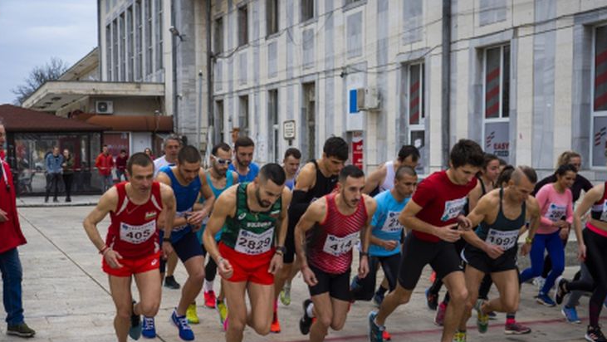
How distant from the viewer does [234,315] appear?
5669 millimetres

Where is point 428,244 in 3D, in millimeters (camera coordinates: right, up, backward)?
(1090, -639, -6515)

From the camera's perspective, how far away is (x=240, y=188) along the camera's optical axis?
584 centimetres

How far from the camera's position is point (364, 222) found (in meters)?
6.29

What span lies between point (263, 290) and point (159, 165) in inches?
197

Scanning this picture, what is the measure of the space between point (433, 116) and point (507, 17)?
11.0 feet

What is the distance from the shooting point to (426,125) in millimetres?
19208

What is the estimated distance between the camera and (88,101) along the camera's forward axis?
41009 mm

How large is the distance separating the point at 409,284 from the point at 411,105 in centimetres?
1422

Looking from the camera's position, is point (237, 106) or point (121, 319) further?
point (237, 106)

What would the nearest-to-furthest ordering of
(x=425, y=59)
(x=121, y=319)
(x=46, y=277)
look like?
(x=121, y=319) < (x=46, y=277) < (x=425, y=59)

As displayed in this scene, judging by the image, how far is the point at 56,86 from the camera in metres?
39.4

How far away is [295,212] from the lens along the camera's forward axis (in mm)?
7366

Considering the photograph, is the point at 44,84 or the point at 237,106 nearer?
the point at 237,106

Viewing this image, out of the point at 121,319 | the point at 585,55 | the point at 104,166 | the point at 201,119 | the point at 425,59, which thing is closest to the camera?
the point at 121,319

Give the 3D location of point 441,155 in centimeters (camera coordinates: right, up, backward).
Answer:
(341, 38, -1855)

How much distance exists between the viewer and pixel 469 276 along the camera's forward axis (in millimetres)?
6882

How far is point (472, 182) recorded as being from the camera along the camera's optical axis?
6629 millimetres

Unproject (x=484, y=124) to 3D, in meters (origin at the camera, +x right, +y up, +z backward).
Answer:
(4.22, 1.09, -17.48)

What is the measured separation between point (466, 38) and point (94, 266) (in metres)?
10.4

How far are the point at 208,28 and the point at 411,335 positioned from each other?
30009 millimetres

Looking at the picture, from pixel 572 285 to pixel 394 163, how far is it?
2.35 metres

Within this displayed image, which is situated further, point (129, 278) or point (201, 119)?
point (201, 119)
